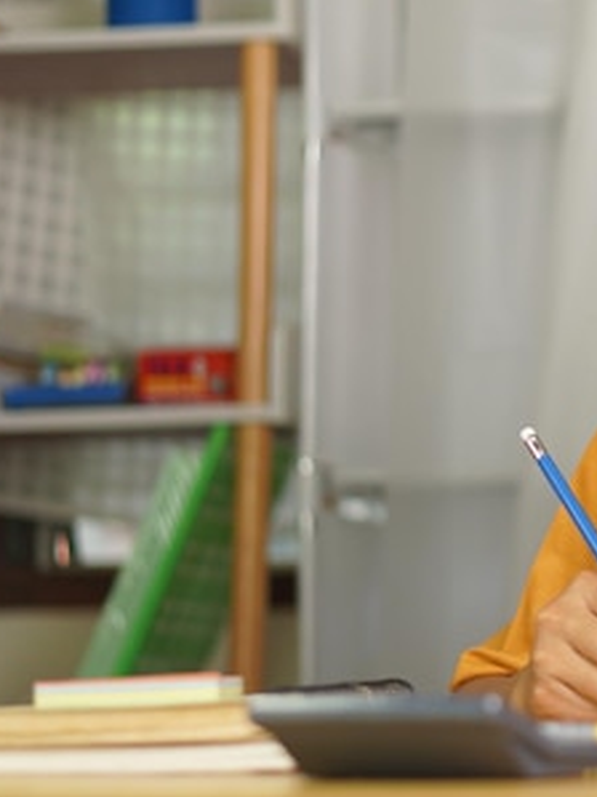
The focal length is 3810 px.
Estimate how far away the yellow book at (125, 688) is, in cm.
183.3
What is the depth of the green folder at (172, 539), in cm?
354.4
